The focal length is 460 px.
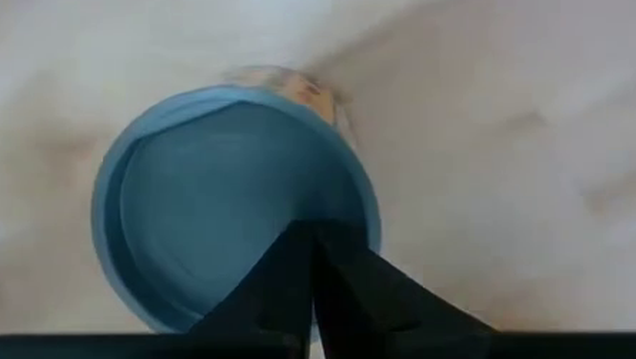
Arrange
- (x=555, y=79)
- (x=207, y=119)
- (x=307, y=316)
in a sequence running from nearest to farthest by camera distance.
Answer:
1. (x=307, y=316)
2. (x=207, y=119)
3. (x=555, y=79)

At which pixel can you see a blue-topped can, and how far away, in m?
(233, 208), 0.122 m

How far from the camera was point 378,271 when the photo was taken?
7.9 cm

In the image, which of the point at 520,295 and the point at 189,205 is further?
the point at 520,295

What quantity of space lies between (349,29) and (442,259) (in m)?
0.08

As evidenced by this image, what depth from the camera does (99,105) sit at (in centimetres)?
14.9

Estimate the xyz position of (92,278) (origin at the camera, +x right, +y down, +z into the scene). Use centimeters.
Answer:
(-8.6, 3.8, 17.0)

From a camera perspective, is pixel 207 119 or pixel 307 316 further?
pixel 207 119

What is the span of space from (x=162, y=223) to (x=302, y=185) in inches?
1.58

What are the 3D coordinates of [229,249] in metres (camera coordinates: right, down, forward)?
(-0.024, 0.019, 0.125)

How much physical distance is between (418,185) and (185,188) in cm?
7.5

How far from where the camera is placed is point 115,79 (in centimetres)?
14.6

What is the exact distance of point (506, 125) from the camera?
5.80 inches

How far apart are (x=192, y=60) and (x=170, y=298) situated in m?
0.07

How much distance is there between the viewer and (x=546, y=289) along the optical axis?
0.537 feet

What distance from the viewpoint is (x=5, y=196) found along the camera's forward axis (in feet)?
0.53

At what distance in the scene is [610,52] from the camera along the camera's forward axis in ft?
0.46

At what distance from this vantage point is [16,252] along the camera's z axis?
0.552 ft
